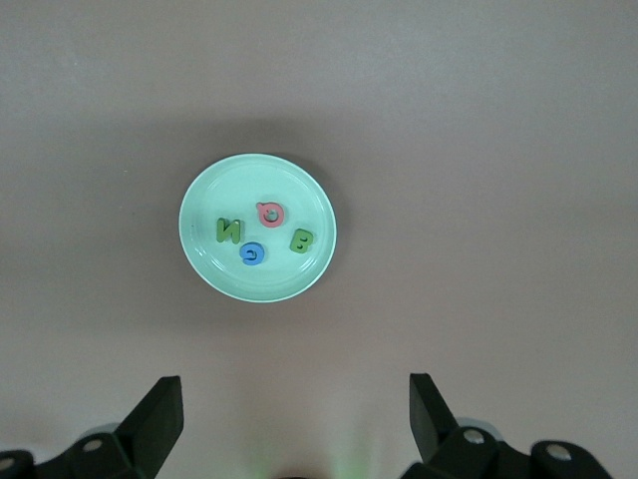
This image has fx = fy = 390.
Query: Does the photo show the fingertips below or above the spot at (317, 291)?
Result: below
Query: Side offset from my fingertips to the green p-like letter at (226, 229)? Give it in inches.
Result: 4.3 in to the left
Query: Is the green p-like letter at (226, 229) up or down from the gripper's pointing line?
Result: up
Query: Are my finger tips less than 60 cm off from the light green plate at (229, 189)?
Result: yes
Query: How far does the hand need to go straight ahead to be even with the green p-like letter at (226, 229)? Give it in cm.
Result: approximately 34.6 cm
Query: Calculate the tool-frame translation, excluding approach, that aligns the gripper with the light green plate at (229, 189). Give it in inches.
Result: 4.0 in to the left and 3.4 in up
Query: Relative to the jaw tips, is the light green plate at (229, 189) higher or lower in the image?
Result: higher
